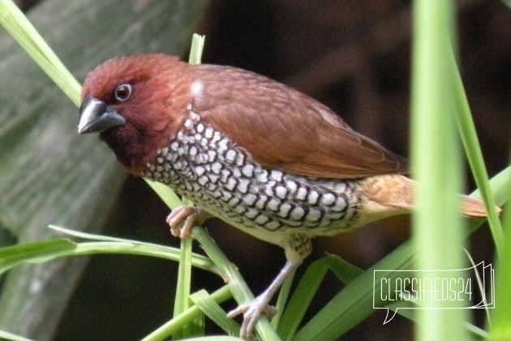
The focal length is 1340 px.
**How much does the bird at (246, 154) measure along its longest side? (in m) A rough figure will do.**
Approx. 0.10 m

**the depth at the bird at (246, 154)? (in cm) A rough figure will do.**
Approx. 32 cm

